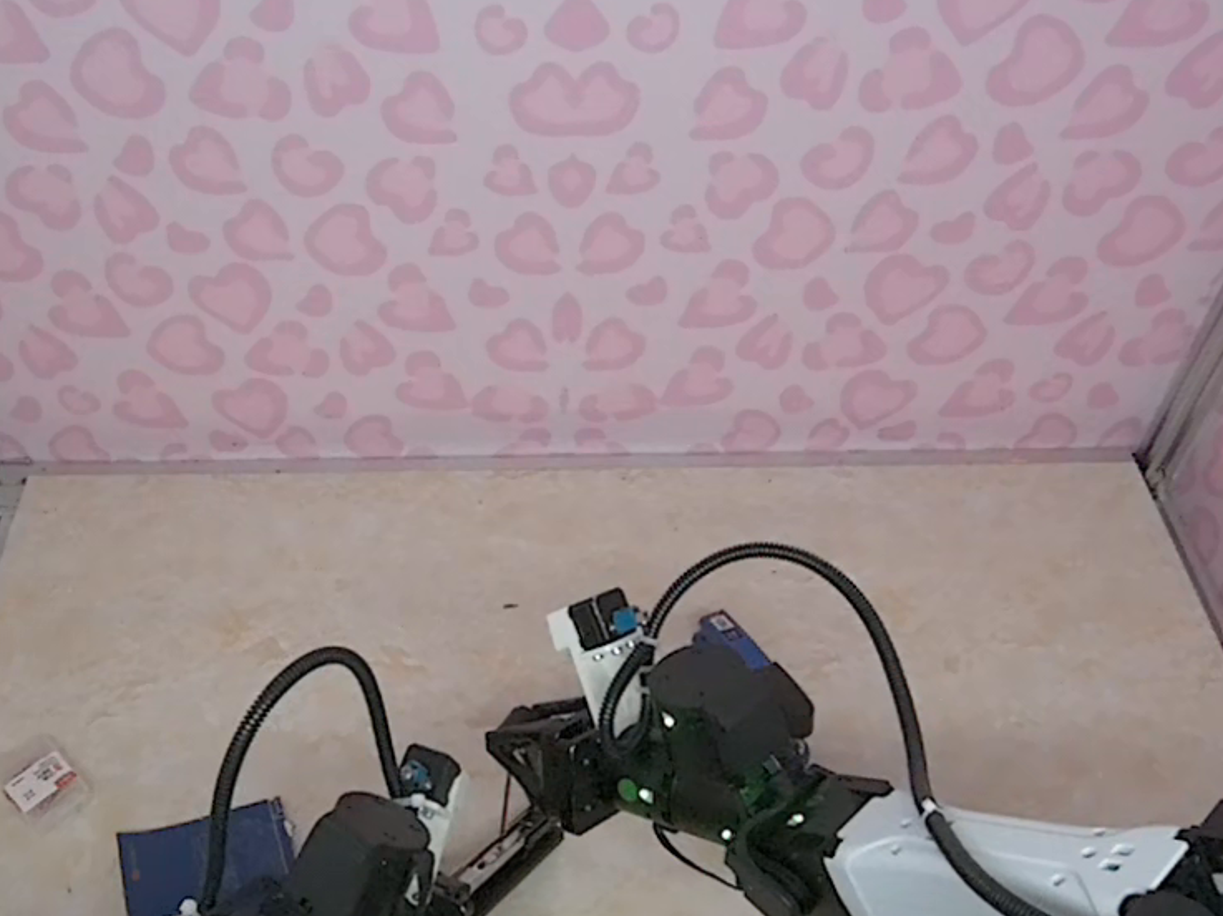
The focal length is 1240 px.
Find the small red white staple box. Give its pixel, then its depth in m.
(45, 779), 0.972 m
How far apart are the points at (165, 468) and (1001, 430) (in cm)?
84.1
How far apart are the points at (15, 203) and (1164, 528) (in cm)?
110.6
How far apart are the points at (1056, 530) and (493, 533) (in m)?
0.544
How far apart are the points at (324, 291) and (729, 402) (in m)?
0.403
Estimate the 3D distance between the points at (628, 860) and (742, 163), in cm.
57.3
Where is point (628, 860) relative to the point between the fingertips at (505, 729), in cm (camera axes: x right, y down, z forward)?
9.6, 11.4, 9.7
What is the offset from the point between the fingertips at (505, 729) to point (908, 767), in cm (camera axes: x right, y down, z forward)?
21.5, -0.6, -20.7
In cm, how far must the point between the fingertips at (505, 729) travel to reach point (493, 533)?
34.0
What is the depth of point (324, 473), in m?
1.236
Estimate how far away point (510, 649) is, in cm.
108.8
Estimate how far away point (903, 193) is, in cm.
104.6
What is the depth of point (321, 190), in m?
1.030
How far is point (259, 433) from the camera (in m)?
1.236
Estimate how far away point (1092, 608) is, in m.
1.129
